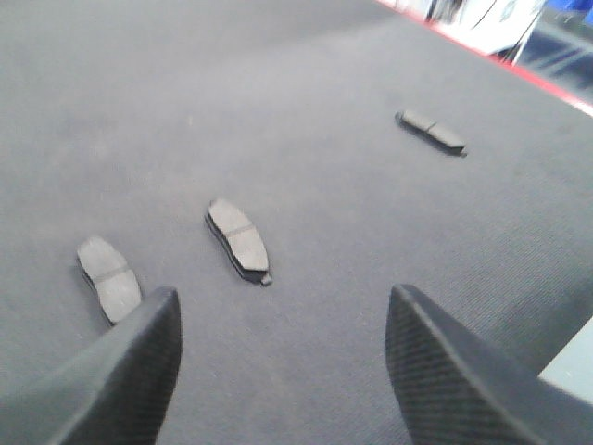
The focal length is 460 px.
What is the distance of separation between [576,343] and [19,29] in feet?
2.77

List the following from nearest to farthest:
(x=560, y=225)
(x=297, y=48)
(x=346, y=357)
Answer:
(x=346, y=357) < (x=560, y=225) < (x=297, y=48)

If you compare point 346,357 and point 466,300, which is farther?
point 466,300

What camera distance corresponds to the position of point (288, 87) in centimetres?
70.0

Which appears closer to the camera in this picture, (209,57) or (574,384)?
(574,384)

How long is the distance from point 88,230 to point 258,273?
0.559 feet

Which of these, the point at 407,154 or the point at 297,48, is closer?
the point at 407,154

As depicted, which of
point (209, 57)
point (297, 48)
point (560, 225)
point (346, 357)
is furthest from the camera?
point (297, 48)

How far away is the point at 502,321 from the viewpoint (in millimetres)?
442

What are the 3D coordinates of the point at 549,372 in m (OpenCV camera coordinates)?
(0.239, 0.153, 0.413)

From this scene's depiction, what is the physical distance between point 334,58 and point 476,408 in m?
0.78

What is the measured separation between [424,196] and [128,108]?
1.291 ft

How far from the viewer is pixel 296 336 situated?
39.7 centimetres

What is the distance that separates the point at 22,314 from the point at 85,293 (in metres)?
0.05

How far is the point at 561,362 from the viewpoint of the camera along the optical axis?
0.42 metres

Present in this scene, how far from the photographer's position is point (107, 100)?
607 mm

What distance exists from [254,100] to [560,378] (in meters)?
0.49

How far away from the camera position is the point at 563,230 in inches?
21.55

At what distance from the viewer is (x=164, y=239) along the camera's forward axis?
0.45m

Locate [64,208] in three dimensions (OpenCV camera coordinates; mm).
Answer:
(-219, 6, 461)

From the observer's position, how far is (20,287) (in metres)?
0.39

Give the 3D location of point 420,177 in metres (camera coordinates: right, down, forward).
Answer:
(0.173, -0.032, 0.581)

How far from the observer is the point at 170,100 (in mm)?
628
